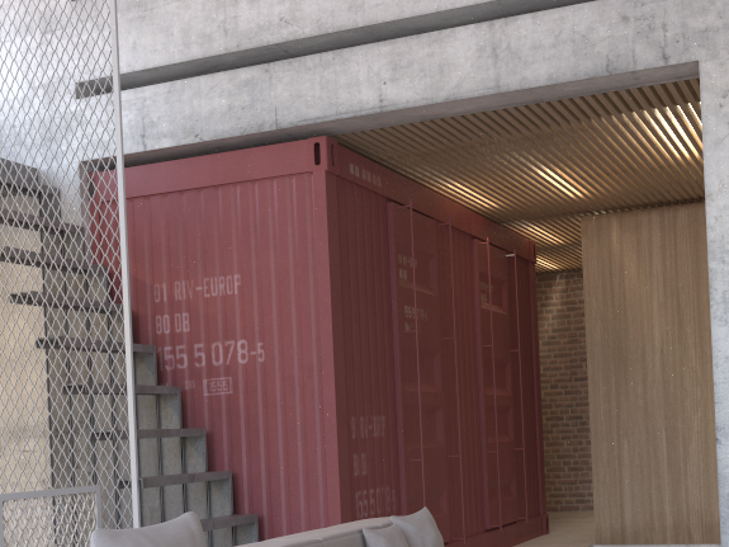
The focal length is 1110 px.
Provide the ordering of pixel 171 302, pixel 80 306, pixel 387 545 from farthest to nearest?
1. pixel 171 302
2. pixel 80 306
3. pixel 387 545

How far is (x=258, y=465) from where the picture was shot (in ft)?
24.5

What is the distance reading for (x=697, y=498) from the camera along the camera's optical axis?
386 inches

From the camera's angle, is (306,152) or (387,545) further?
(306,152)

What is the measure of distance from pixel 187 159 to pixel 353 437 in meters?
2.23

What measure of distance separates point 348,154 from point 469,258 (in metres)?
2.52

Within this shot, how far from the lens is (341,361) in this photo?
7386mm

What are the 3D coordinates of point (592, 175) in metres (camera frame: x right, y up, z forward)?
(1.87, 0.79, 9.19)

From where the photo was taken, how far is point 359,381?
25.1 feet

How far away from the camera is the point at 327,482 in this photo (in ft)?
23.6

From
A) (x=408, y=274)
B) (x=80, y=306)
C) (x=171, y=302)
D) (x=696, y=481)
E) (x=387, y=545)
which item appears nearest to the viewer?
(x=387, y=545)

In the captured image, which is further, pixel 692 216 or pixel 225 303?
pixel 692 216

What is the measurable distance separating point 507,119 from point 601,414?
151 inches

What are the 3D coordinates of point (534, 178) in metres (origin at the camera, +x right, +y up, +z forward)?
(1.39, 0.77, 9.19)

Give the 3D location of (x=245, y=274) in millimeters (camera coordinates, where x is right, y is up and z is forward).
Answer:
(-801, -18, 7653)

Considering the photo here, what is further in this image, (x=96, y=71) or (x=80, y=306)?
(x=96, y=71)

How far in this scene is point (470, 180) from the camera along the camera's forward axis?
365 inches

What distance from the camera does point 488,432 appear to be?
32.9ft

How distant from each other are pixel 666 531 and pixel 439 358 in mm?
2877

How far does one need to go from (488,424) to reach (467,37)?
163 inches

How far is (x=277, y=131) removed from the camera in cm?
758

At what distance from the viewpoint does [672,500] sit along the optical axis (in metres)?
9.90

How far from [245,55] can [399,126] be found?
3.81 ft
